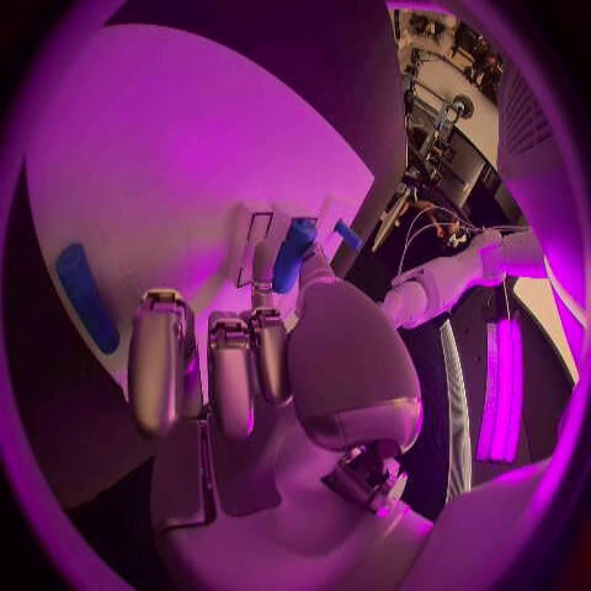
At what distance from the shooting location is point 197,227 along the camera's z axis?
85 millimetres

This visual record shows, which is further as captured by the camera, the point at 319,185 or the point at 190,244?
the point at 319,185

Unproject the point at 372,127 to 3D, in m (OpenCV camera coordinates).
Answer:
(0.104, -0.172, 0.156)

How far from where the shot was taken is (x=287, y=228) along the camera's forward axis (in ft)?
0.408

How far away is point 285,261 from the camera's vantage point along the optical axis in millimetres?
138

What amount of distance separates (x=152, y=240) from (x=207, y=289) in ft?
0.190

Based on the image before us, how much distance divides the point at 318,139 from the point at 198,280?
0.129 m

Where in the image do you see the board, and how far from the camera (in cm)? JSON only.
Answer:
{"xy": [160, 149], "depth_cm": 4.8}

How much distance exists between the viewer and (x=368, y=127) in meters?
0.150

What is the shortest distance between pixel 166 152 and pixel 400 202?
5.829ft

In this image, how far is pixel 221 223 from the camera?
9.7cm

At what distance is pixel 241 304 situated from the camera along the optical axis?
0.174m

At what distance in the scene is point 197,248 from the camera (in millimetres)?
93

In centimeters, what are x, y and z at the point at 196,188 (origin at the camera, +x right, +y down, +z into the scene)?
(-5.0, -4.4, 7.2)

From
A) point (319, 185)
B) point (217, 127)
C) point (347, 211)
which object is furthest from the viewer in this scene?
point (347, 211)

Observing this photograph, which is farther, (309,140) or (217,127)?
(309,140)

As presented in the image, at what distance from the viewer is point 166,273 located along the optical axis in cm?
8.4

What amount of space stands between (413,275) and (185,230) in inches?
18.13
